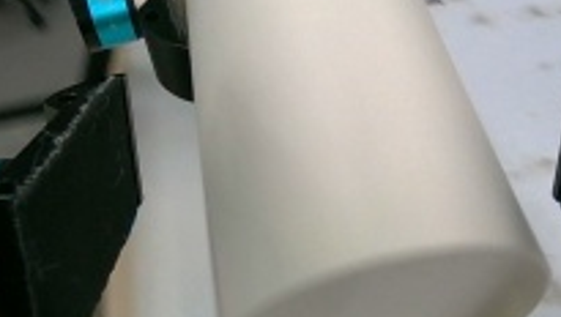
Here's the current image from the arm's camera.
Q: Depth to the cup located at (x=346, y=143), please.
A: 82 millimeters
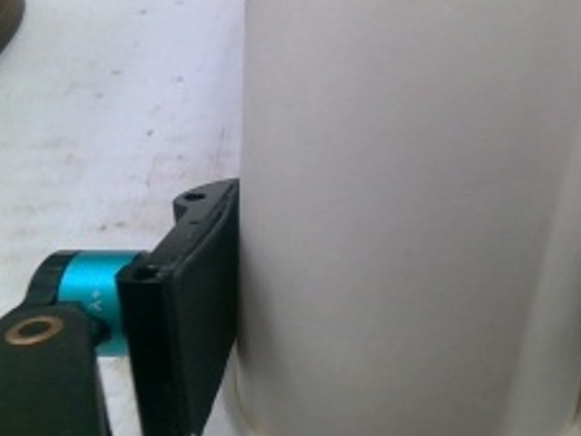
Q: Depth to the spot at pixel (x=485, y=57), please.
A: 65 millimeters
